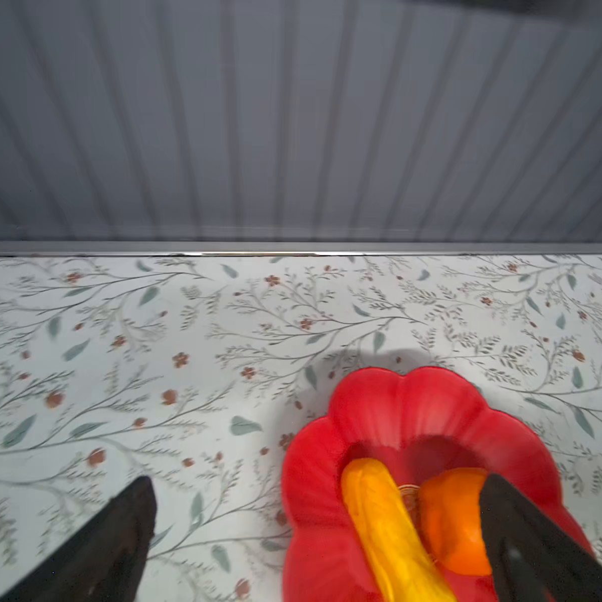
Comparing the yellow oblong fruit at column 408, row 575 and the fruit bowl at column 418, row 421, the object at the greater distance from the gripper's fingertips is the fruit bowl.
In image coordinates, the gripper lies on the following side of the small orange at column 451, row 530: left.
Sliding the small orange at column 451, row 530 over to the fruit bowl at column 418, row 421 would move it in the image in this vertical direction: up.
